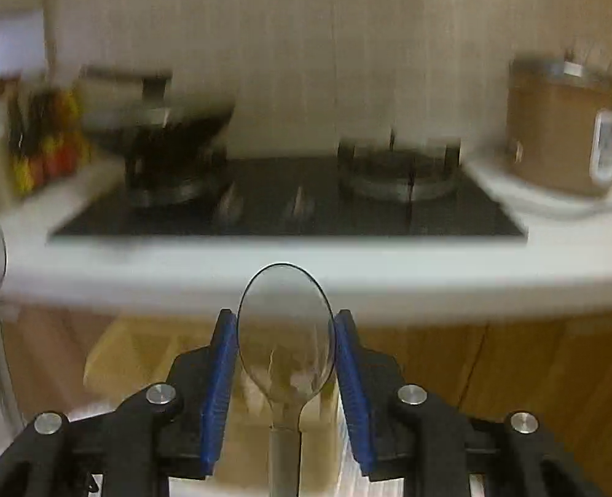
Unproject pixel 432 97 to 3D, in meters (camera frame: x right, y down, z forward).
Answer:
(0.317, -0.367, 0.844)

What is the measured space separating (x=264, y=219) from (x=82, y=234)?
0.294 metres

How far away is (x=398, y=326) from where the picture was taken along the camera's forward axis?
1.428 feet

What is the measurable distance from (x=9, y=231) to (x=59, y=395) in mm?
349

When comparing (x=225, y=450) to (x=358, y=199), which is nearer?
(x=225, y=450)

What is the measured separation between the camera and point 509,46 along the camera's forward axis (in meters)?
0.751

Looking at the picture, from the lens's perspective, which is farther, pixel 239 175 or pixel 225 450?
pixel 239 175

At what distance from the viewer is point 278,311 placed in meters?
0.134

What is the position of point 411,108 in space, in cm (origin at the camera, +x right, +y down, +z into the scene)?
(26.3, -34.2, 86.3)

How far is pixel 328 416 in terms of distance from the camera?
22.3 centimetres

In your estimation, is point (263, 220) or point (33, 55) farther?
point (33, 55)

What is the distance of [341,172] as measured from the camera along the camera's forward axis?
0.671 meters

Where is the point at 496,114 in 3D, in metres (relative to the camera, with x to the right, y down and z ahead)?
(0.496, -0.338, 0.843)

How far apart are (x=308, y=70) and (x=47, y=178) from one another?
0.705 metres

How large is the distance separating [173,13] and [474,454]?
3.359 ft

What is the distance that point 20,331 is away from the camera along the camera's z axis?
534mm

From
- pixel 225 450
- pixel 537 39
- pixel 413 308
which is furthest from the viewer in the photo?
pixel 537 39

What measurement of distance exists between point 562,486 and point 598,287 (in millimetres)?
457

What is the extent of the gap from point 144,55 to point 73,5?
0.302 m

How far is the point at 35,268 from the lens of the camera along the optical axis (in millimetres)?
445

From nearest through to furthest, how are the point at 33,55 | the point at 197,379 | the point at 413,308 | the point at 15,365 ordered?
the point at 197,379, the point at 413,308, the point at 15,365, the point at 33,55

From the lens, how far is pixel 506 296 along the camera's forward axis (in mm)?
388

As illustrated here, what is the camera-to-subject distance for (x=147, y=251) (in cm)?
47.5
